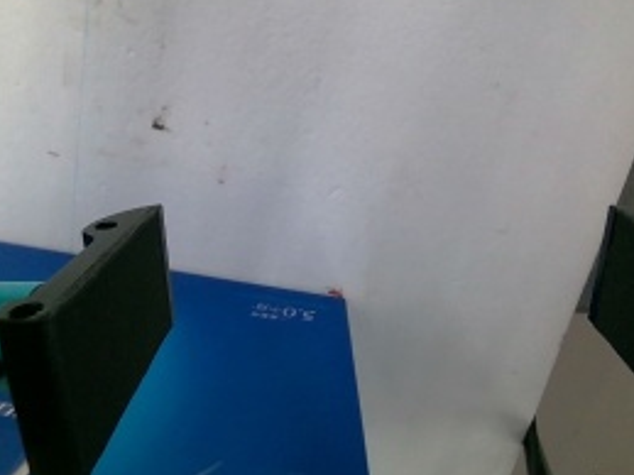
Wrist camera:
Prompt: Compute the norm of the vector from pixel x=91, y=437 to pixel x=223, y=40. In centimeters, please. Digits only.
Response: 22.5

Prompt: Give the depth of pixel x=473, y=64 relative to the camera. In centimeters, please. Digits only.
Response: 27.0

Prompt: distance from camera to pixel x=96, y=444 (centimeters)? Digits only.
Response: 8.0

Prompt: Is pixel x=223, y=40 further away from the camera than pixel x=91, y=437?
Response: Yes

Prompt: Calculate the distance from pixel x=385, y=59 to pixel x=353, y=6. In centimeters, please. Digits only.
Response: 3.1

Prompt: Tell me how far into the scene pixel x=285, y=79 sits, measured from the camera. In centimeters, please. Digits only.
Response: 27.1

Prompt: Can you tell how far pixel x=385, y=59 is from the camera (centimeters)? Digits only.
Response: 26.9

